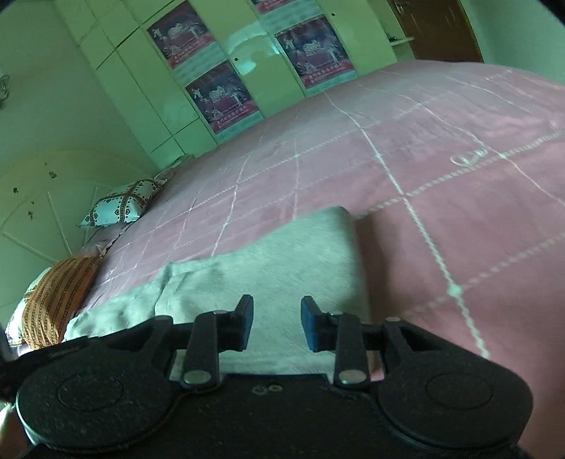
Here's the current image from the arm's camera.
1. What's the z-distance of the point at x=203, y=218 from the camera?
Somewhere near 58.9 cm.
2. Can you tell how far the orange striped pillow @ x=57, y=293 is from the camera?
61.9 cm or so.
3. Let me know the depth of the point at x=241, y=73.
166.3 cm or so.
4. Along the viewing direction, how far away is the white patterned pillow @ x=122, y=207?
Its depth is about 106.1 cm.
5. hey which is further back, the point at x=64, y=156 or the point at x=108, y=85
Farther: the point at x=108, y=85
